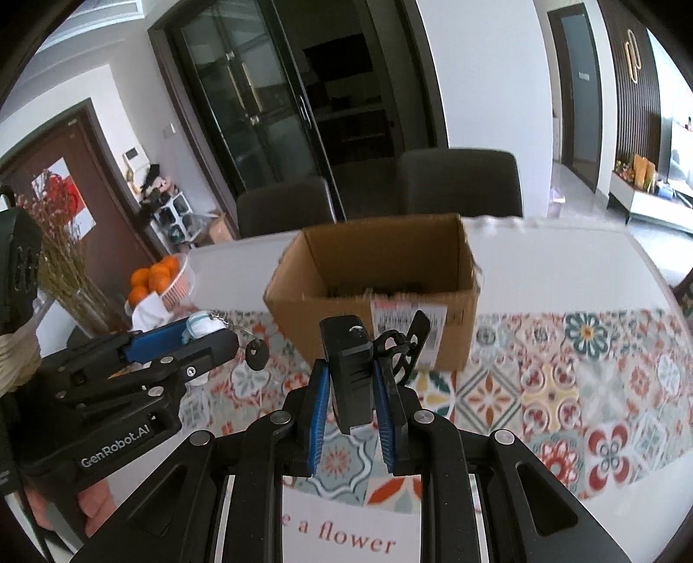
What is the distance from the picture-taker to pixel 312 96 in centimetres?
258.8

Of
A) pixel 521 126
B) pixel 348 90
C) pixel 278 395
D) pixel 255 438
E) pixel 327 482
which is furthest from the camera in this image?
pixel 348 90

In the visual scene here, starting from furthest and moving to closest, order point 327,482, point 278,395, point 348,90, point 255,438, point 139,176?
point 348,90
point 139,176
point 278,395
point 327,482
point 255,438

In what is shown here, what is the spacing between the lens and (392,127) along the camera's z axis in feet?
4.44

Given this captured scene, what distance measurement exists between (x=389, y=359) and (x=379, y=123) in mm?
3340

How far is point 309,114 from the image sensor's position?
1.25 metres

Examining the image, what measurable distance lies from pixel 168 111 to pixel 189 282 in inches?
62.10

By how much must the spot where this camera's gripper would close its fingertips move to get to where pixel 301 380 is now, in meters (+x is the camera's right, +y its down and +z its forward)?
(-0.075, 0.089, 0.259)

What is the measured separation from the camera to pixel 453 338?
0.895 ft

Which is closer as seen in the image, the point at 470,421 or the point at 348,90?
the point at 470,421

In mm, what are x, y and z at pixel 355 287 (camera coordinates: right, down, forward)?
(9, -18, 455)

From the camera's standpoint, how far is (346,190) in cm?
266.9

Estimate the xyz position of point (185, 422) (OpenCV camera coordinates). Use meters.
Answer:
(-0.295, 0.222, 0.373)

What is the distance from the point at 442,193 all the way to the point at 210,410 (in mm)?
783

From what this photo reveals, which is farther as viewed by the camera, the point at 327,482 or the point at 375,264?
the point at 375,264

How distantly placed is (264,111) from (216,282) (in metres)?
1.27

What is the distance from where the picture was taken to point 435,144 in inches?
46.38

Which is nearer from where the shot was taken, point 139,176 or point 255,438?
point 255,438

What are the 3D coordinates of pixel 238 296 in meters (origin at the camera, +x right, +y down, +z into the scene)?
(-0.260, -0.004, 0.586)

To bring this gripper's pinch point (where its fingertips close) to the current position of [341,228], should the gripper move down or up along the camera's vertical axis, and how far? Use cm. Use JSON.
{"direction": "up", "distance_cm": 13.6}

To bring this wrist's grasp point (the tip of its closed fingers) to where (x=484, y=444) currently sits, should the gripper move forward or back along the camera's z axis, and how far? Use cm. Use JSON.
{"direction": "back", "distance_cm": 6.4}

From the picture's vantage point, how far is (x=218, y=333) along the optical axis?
136 mm

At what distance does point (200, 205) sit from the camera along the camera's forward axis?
69.30 inches

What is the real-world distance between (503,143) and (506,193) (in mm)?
723

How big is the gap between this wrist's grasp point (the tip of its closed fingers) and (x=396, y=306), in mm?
135

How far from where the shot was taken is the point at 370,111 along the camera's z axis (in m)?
2.60

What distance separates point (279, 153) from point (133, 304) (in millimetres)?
1358
